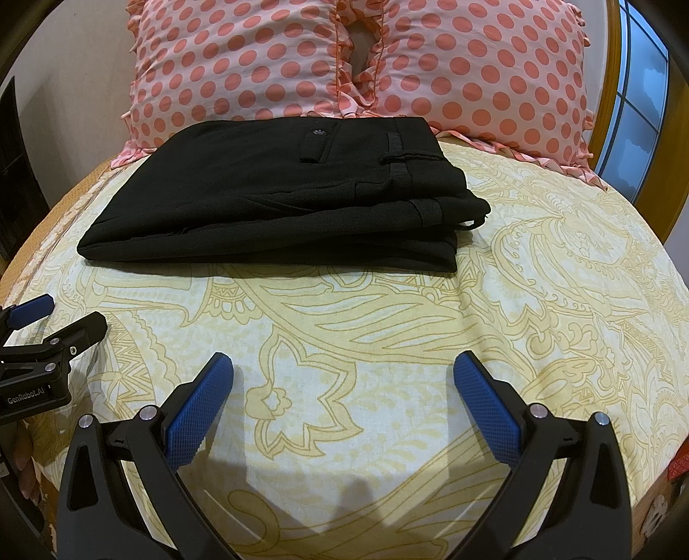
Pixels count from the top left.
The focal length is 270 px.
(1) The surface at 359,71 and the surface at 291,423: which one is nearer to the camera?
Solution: The surface at 291,423 is in front.
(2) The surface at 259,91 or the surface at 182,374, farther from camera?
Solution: It's the surface at 259,91.
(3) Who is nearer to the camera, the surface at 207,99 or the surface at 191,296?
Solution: Should be the surface at 191,296.
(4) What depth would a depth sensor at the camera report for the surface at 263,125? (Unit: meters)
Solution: Roughly 0.264 m from the viewpoint.
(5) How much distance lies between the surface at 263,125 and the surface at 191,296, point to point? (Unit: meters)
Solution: Close to 0.229 m.
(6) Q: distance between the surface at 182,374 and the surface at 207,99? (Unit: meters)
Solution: I get 0.403 m.
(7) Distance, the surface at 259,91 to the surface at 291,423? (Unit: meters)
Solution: My estimate is 0.403 m.
